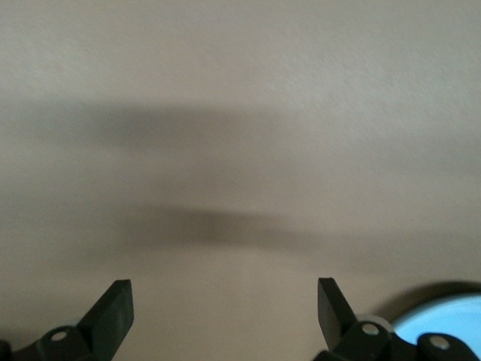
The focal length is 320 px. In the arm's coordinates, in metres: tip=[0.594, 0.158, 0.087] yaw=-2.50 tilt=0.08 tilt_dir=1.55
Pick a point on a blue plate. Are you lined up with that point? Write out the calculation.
Blue plate: at (456, 327)
Where the gripper would land: (237, 223)
Error right in the picture: about 0.182 m
Error up in the picture: about -0.091 m
Picture right, in the arm's axes = (cos(yaw), sin(yaw)) = (cos(-2.50), sin(-2.50)) = (-0.801, -0.598)
Picture up, in the arm's axes = (-sin(yaw), cos(yaw)) = (0.598, -0.801)
Move = error right * picture right + error up * picture up = 0.182 * (-0.801, -0.598) + (-0.091) * (0.598, -0.801) = (-0.200, -0.036) m
Goal = tip + move = (0.594, 0.158) + (-0.200, -0.036) = (0.394, 0.122) m
Distance to move = sqrt((-0.200)^2 + (-0.036)^2) = 0.203 m
Lined up (within 0.02 m)? 0.203 >= 0.02, so no
